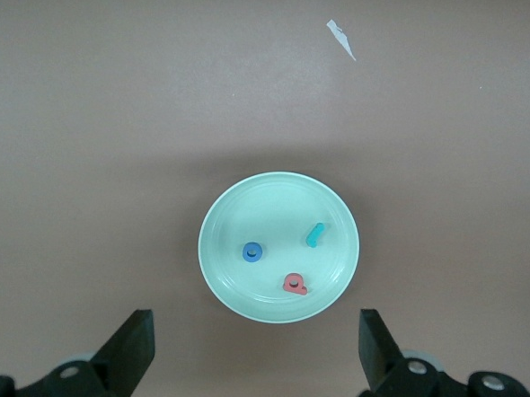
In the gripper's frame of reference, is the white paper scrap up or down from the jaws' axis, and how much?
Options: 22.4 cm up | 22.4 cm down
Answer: 22.4 cm up
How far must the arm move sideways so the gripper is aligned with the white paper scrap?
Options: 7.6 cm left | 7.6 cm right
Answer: 7.6 cm right
